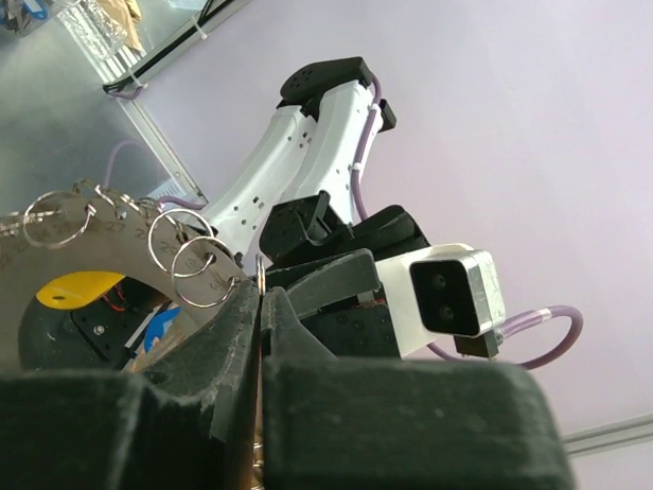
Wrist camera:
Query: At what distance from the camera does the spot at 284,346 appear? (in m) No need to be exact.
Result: About 0.09 m.
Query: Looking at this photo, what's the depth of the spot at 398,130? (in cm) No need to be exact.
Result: About 73 cm.
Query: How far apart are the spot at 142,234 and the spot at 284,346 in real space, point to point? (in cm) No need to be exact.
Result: About 8 cm.
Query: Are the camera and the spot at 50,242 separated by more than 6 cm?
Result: Yes.
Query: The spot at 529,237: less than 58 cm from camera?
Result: No.
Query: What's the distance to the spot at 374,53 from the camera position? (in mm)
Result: About 686 mm.
